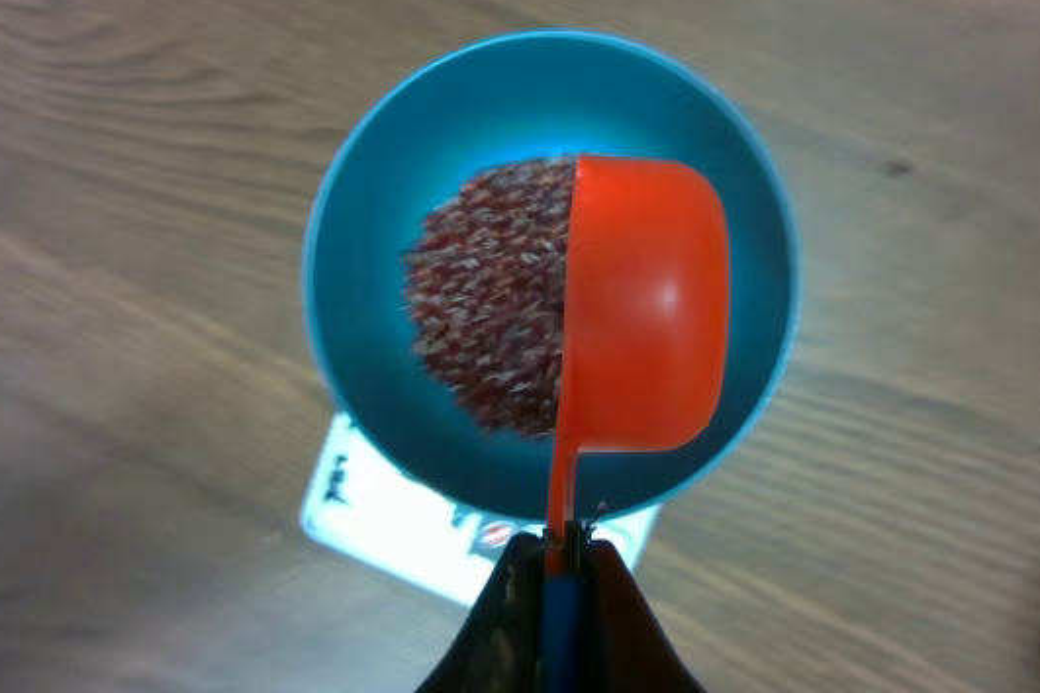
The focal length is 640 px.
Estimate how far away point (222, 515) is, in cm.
31.8
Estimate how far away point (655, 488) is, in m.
0.21
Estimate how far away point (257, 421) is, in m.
0.32
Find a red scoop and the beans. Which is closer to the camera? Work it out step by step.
Red scoop: pixel (641, 310), depth: about 10.5 cm
Beans: pixel (478, 300), depth: about 26.4 cm
Comparison: 10.5 < 26.4
Closer: red scoop
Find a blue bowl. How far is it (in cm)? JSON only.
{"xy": [341, 282], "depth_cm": 23.2}
